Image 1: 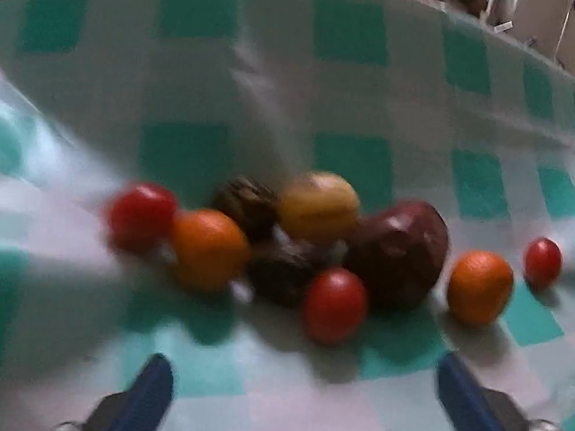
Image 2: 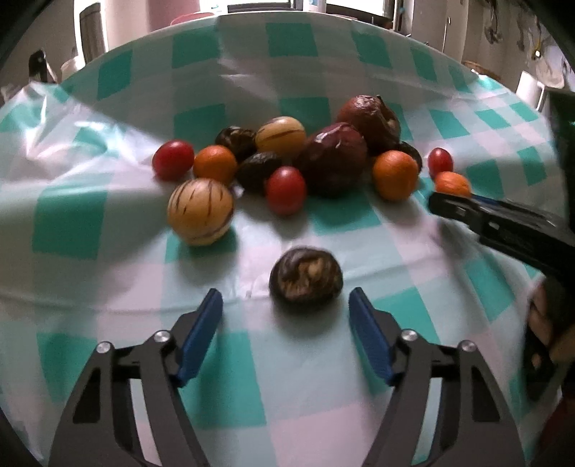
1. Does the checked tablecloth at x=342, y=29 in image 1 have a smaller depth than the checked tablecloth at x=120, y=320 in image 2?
no
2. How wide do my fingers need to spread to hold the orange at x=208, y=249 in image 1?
3.9 cm
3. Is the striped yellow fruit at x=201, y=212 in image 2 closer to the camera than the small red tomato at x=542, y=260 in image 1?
yes
